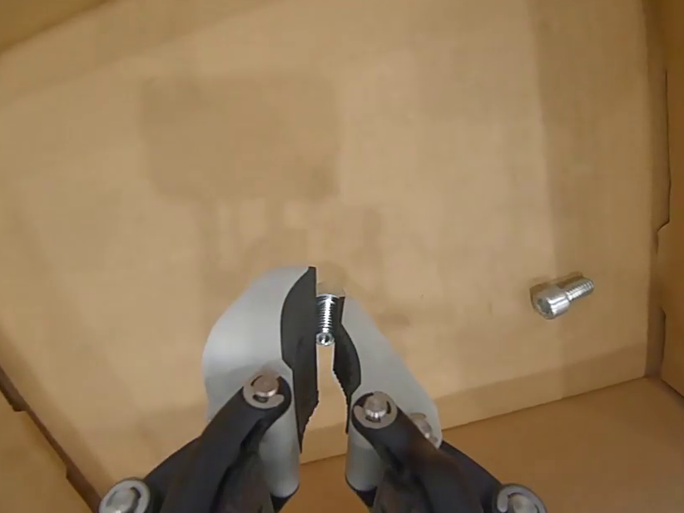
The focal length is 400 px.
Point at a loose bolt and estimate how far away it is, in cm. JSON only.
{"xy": [560, 295], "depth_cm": 15.3}
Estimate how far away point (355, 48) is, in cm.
13.0
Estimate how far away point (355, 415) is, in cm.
9.1
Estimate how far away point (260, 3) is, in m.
0.12
